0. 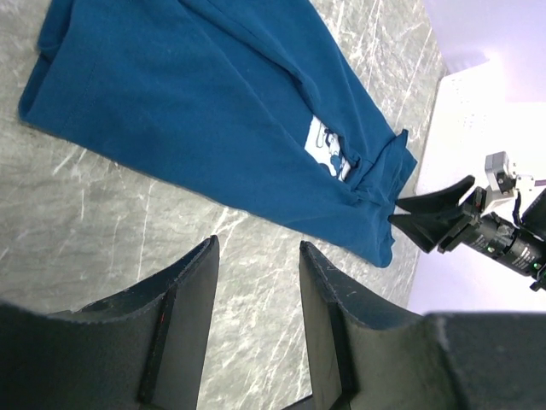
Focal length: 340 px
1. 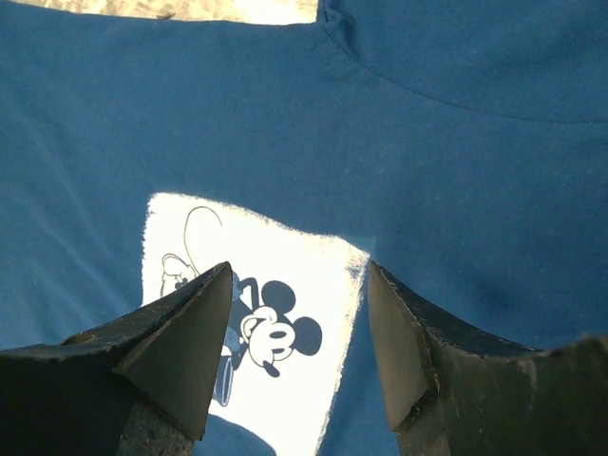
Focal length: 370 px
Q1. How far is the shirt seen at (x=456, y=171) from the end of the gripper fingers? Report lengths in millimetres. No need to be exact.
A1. 109

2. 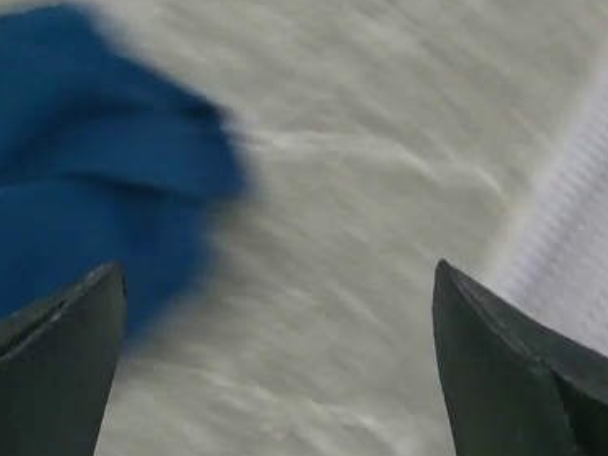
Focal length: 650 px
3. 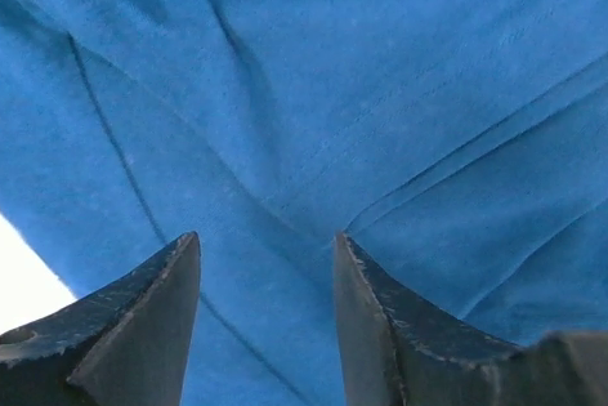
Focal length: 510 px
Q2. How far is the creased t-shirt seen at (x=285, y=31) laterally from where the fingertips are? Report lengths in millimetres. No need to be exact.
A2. right: 6

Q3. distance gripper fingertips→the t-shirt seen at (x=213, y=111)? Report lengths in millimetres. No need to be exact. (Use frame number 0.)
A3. 170

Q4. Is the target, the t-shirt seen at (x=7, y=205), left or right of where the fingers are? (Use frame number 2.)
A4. left

